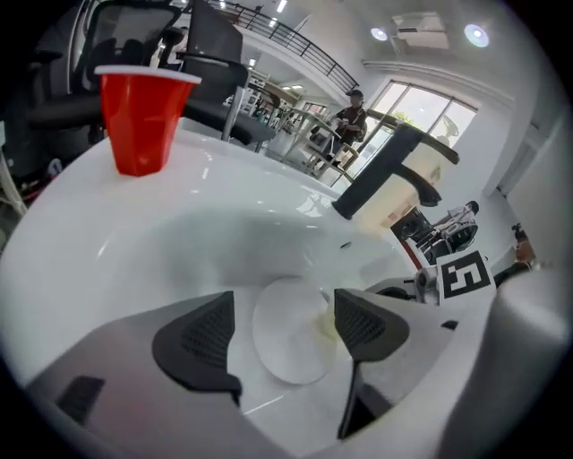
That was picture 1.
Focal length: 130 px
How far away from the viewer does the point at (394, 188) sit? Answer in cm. 21.2
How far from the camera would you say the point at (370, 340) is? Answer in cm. 4.6
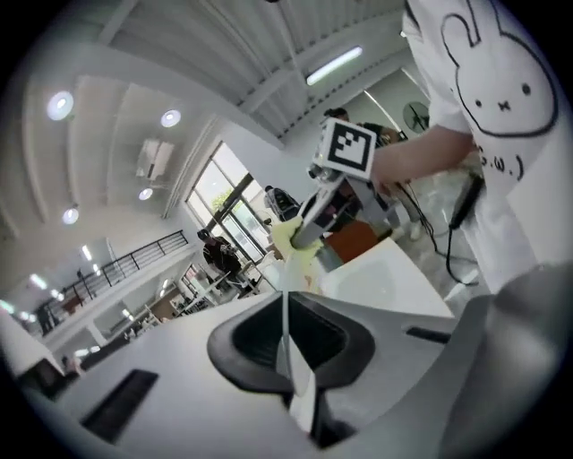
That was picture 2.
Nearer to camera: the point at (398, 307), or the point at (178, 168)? point at (398, 307)
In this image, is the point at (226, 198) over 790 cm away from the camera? No
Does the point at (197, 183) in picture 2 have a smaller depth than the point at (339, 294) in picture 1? No
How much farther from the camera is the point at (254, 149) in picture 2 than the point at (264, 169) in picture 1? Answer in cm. 360.1
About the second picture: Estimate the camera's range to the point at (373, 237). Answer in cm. 117.0
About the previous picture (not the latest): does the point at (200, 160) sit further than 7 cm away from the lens Yes
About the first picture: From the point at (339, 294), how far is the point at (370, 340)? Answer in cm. 3.1
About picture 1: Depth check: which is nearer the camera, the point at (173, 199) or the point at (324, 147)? point at (173, 199)
